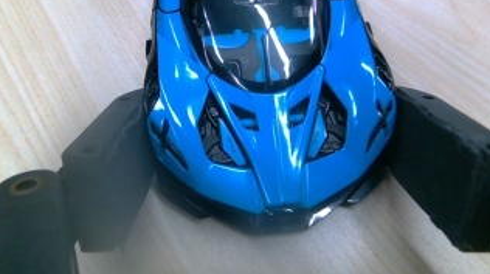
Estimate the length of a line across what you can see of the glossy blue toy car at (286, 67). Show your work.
Actual size ≈ 6.0 cm
Opposite edges: (148, 67), (388, 67)
Apparent size = 388 - 148 = 240 px
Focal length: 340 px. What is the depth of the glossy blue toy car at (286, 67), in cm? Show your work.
Depth = focal length · actual size / apparent size = 340 · 6.0 / 240 = 8.5 cm
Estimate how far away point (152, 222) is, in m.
0.095
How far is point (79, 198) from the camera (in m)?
0.063
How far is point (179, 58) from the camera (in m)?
0.093
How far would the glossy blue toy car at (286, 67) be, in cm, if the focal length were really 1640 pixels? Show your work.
Depth = focal length · actual size / apparent size = 1640 · 6.0 / 240 = 41.0 cm
